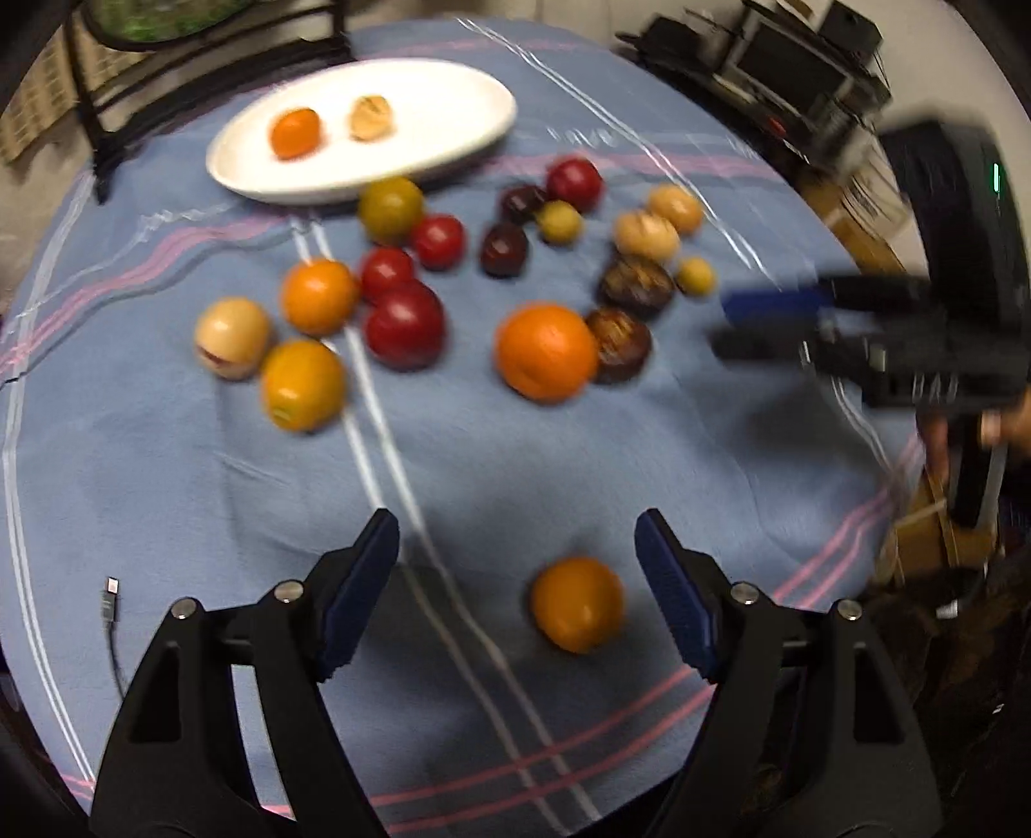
Q: Does the width of the small orange fruit at (x=546, y=350) exceed 3.6 inches? Reply YES or NO.
A: NO
Q: Camera-to-smooth yellow-orange round fruit at (x=574, y=597) range? Roughly is fine.
A: About 5 inches
Q: What's the depth of the white plate at (x=452, y=109) in this frame? Roughly is fine.
A: About 11 inches
Q: Guess how far the small orange fruit at (x=546, y=350) is from the lens. Roughly is fine.
A: About 6 inches
